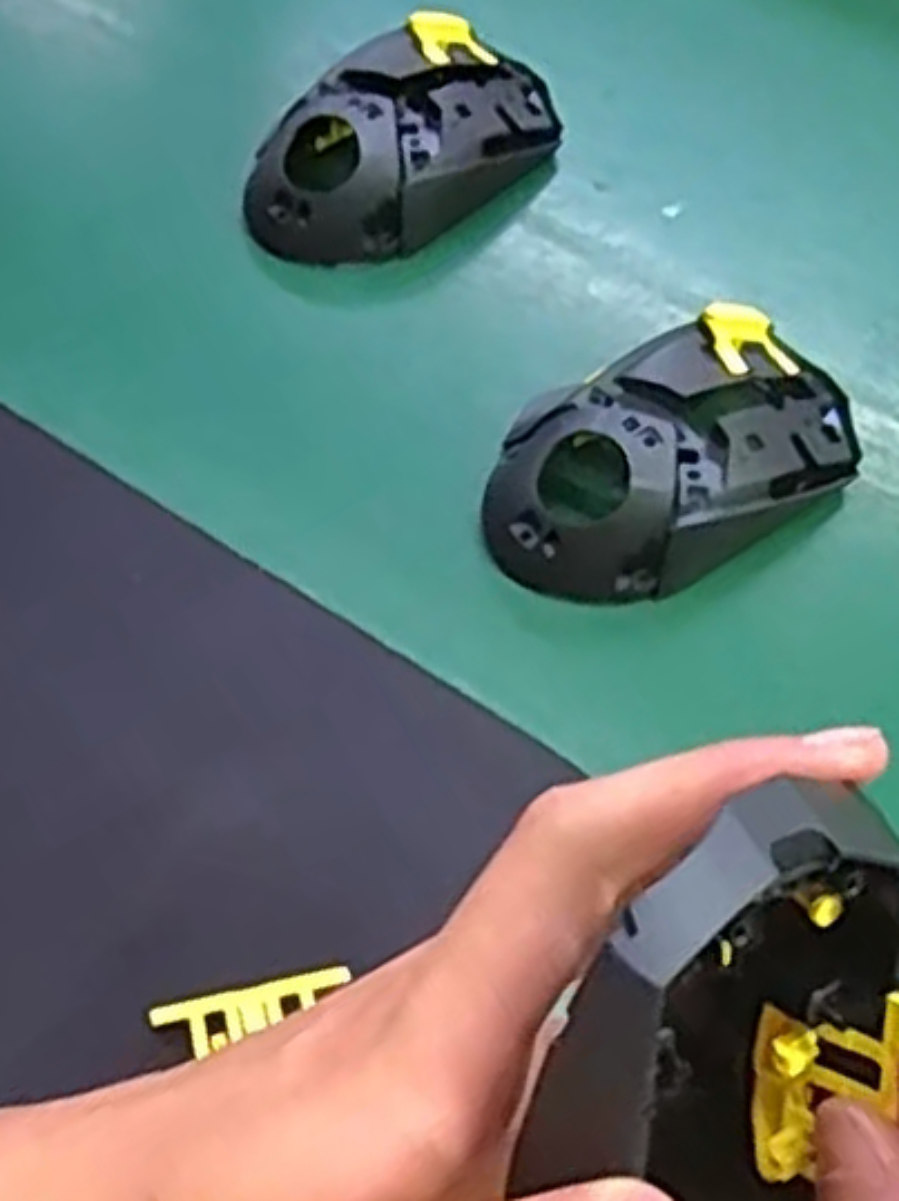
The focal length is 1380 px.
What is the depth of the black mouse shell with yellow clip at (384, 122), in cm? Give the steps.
Edges: (253, 242), (519, 60)
Actual span ~ 10.8 cm
Apparent span = sqrt((519 - 253)**2 + (242 - 60)**2) = 322 px
Distance = focal length * actual span / apparent span = 1380 * 10.8 / 322 = 46.3 cm
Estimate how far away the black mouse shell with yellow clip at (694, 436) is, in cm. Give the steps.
Edges: (492, 560), (830, 376)
Actual span ~ 11.1 cm
Apparent span = sqrt((830 - 492)**2 + (560 - 376)**2) = 385 px
Distance = focal length * actual span / apparent span = 1380 * 11.1 / 385 = 39.8 cm
